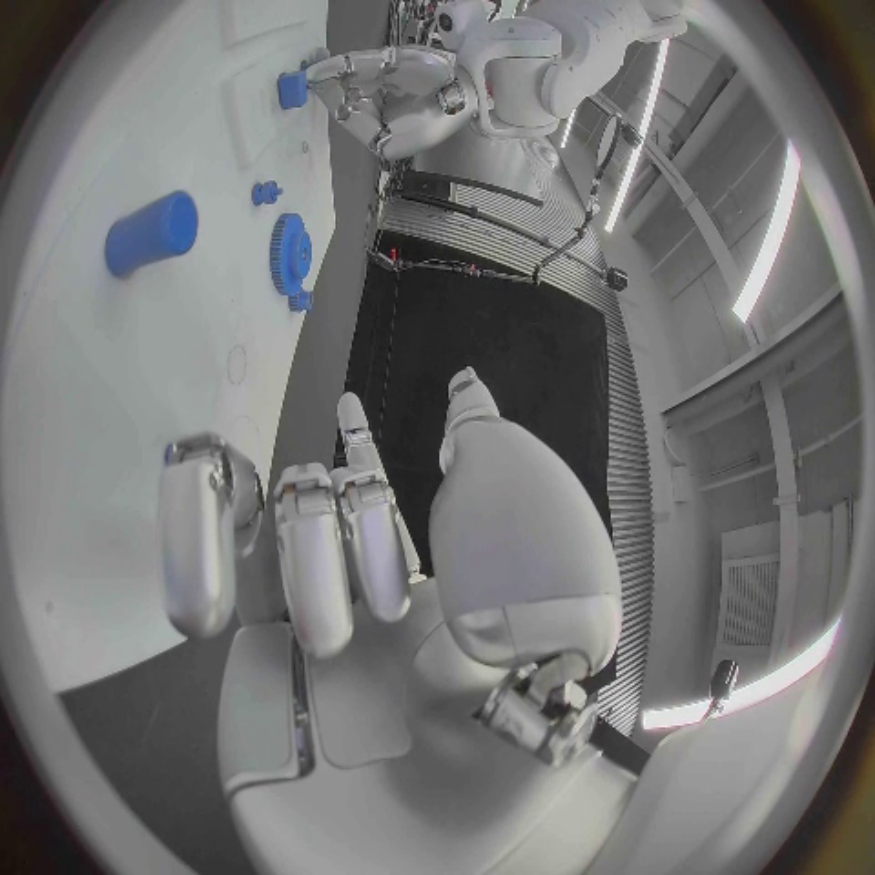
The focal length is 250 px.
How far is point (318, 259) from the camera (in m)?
0.264
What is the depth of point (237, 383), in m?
0.146
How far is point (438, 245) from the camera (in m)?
0.963
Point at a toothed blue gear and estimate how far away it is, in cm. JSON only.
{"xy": [290, 241], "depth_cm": 16.6}
